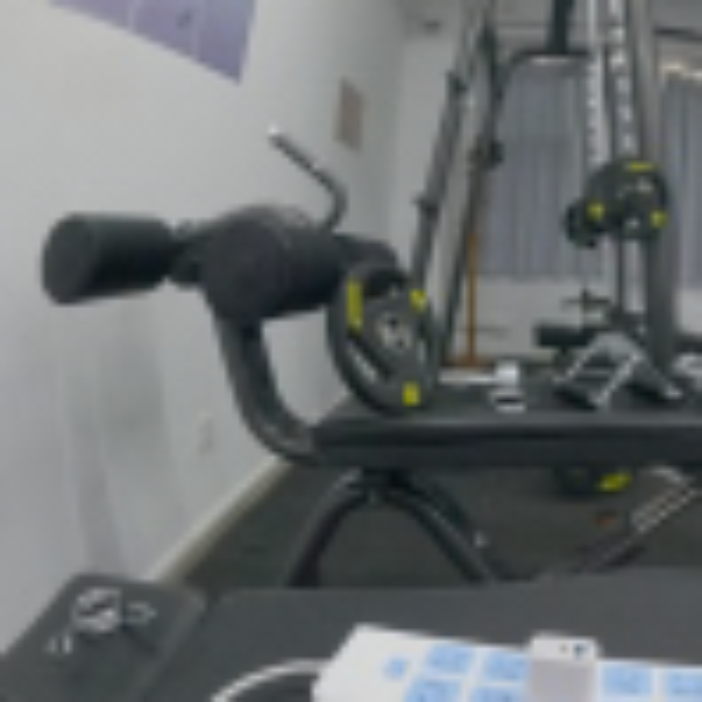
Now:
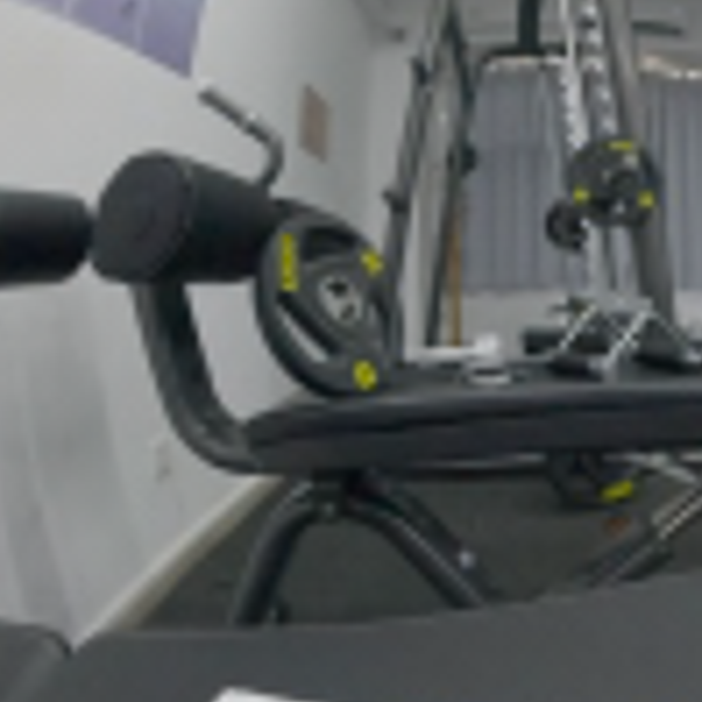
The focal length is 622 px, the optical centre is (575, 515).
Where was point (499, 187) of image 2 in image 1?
[522, 178]
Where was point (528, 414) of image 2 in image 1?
[539, 437]
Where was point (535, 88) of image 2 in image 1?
[562, 87]
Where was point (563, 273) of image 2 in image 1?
[578, 266]
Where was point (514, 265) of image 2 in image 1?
[531, 253]
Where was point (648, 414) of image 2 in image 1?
[631, 441]
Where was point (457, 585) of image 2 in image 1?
[472, 561]
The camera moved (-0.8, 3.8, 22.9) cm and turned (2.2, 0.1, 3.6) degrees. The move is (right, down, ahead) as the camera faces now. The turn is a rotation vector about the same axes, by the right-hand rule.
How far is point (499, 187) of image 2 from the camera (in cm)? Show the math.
Match in image 1: (522, 178)
Lens distortion: too large to triangulate
Depth by eye ≈ 399.5 cm
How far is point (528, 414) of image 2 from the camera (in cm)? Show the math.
Match in image 1: (539, 437)
Lens distortion: small
With the camera's turn undone = (539, 437) rotated by (-2.2, -0.1, -3.6) degrees = (534, 464)
Disparity in y = 464 - 414 = 50 px
Pixels from centre = 464 - 515 = -51 px
Depth = (focal length · move down - pixels from centre · move ahead) / disparity = (622 · 3.8 - (-51) · 22.9) / 50 = (2363.6 - (-1167.9)) / 50 = 3531.5 / 50 = 70.6 cm
